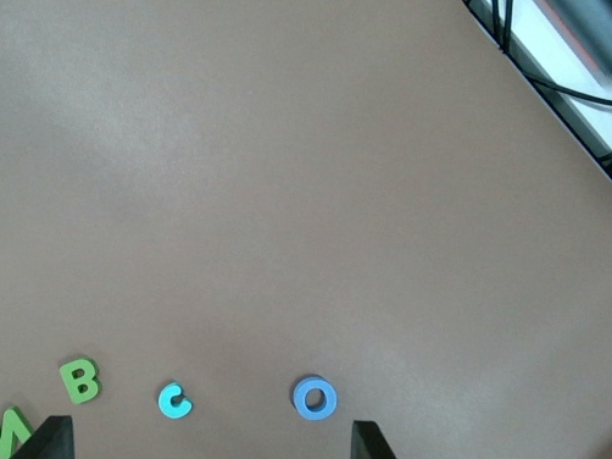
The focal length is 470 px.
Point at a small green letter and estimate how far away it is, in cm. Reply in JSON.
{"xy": [81, 374], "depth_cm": 35.9}
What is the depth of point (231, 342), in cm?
36.6
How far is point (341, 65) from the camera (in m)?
0.360
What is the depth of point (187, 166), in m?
0.357
